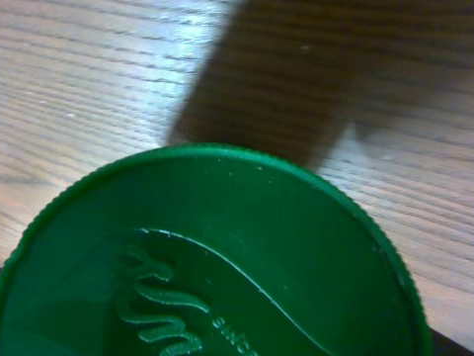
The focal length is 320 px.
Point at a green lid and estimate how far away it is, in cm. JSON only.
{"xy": [202, 253], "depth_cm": 8.5}
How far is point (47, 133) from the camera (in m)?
0.15
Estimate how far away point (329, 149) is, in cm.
10.6
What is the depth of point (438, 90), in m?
0.08
